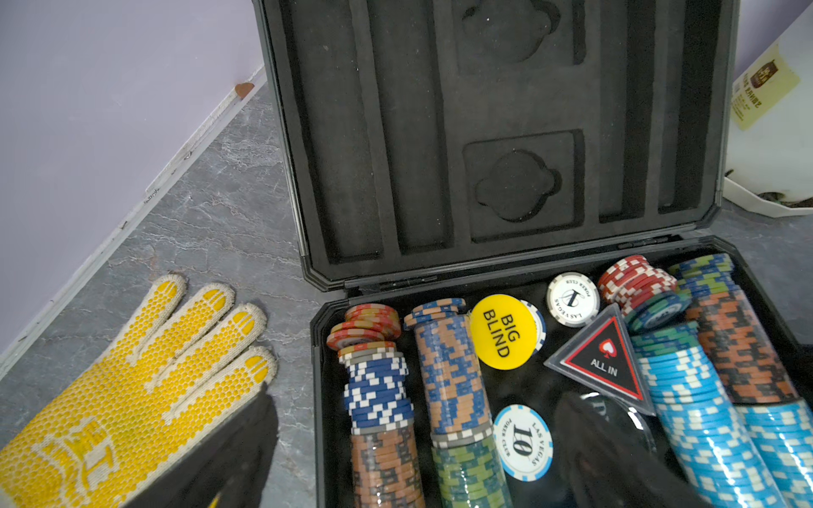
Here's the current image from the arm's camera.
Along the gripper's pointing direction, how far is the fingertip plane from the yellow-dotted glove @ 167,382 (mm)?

87 mm more.

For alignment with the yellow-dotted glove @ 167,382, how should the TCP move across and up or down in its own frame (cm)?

Shift 18.1 cm to the left and 9.1 cm down.

